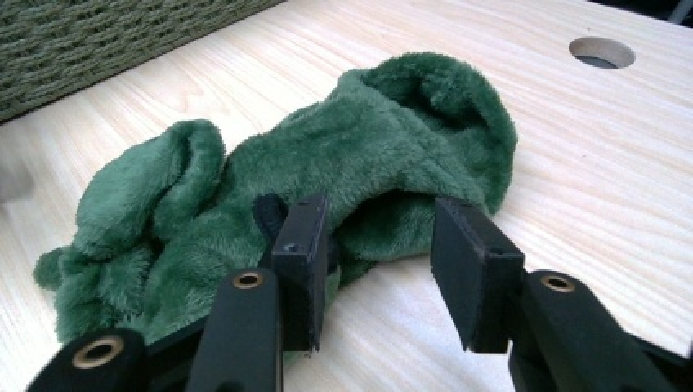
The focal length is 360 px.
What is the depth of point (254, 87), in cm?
29.1
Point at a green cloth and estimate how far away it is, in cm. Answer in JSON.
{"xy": [407, 138], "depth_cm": 15.7}
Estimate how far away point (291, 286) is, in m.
0.075
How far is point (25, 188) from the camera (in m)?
0.237
